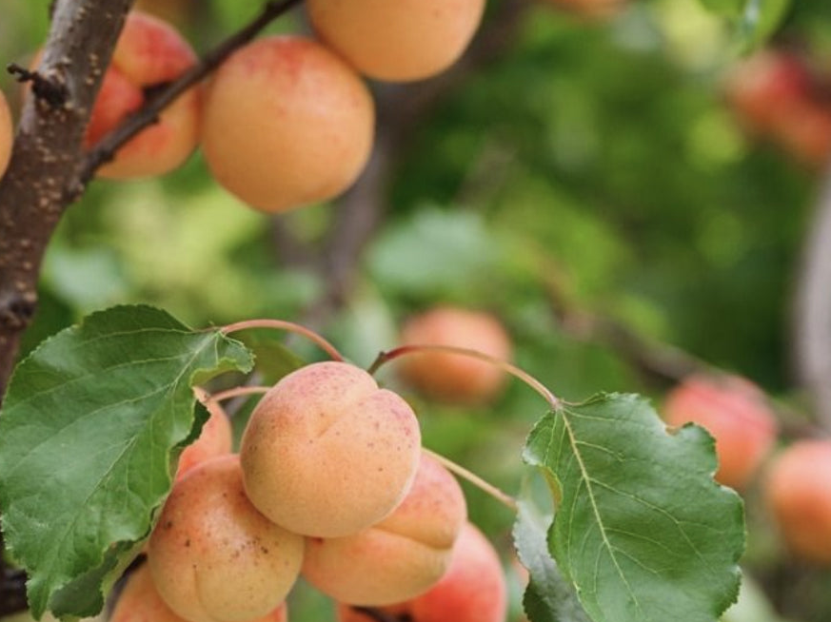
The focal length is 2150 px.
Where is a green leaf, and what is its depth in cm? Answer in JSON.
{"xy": [98, 445], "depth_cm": 49.3}
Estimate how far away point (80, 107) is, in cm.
53.8
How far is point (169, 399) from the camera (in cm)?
49.4
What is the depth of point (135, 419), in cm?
49.4
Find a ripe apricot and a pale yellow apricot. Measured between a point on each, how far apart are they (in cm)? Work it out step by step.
Ripe apricot: at (329, 450), depth ≈ 49.5 cm
Pale yellow apricot: at (286, 124), depth ≈ 57.4 cm
Gap in the image plane ≈ 7.7 cm
Depth gap = 57.4 - 49.5 = 7.9 cm
Total distance = √(gap in the image plane² + depth gap²) = √(7.7² + 7.9²) = 11.0 cm
